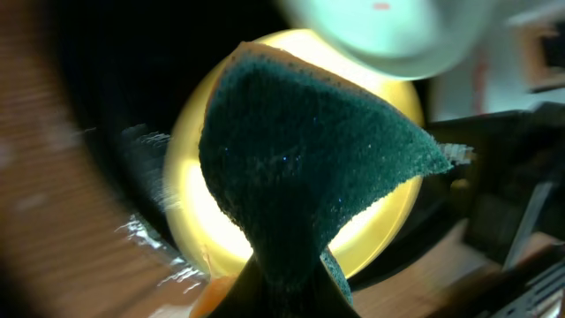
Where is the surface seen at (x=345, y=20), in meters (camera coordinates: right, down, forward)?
(0.040, -0.092, 0.189)

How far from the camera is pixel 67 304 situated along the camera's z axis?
173 mm

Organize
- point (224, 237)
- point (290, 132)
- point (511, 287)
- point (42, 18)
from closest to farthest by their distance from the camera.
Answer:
point (290, 132) < point (42, 18) < point (224, 237) < point (511, 287)

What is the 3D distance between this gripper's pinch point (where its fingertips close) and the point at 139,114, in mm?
119

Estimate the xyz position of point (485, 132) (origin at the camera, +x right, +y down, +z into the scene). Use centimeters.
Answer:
(11.4, -1.6, 16.2)

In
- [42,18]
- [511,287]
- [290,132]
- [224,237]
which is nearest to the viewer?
[290,132]

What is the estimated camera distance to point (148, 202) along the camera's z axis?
0.566ft

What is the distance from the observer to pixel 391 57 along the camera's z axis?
0.20m

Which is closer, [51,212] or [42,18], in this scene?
[42,18]

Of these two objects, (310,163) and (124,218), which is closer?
(310,163)

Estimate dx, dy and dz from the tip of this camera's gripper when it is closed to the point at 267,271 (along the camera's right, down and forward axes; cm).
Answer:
(-0.3, -0.5, -2.3)

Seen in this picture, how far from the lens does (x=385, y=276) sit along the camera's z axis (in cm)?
26.9

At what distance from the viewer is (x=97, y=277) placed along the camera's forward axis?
6.96 inches

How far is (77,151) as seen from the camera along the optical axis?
15.7 centimetres

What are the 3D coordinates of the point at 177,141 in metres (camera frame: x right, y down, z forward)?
(-0.065, -0.011, 0.171)

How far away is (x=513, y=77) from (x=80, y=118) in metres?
0.36

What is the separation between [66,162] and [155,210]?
54mm

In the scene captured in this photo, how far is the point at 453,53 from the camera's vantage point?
22.1cm

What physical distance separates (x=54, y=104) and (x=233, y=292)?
14.9 centimetres

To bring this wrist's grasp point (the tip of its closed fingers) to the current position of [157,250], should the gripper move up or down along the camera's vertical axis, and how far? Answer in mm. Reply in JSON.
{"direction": "down", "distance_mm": 26}

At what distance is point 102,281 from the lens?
0.18 metres

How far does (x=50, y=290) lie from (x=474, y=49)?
0.36m

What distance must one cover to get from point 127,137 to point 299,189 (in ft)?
0.42

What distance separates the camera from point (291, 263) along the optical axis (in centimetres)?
7.3

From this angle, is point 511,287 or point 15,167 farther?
point 511,287

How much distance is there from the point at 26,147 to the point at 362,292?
0.28 meters

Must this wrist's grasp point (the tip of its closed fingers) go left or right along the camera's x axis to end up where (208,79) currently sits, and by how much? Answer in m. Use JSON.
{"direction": "left", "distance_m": 0.045}
